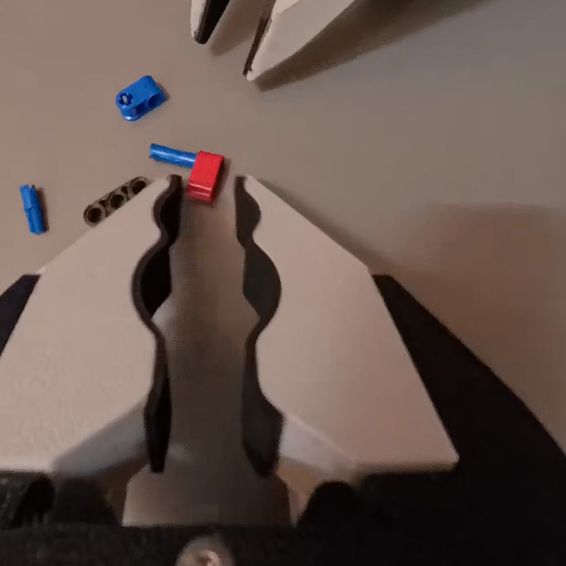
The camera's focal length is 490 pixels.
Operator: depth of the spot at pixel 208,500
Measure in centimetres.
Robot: 14.0 centimetres
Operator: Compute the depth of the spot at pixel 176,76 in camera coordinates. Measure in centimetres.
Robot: 15.6 centimetres
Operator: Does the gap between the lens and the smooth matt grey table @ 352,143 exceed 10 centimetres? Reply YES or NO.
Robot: YES
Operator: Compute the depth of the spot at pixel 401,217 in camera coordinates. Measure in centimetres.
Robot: 15.2 centimetres
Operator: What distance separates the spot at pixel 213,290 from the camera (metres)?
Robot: 0.147 metres
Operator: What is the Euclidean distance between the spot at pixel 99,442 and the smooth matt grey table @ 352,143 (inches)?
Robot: 4.7 inches
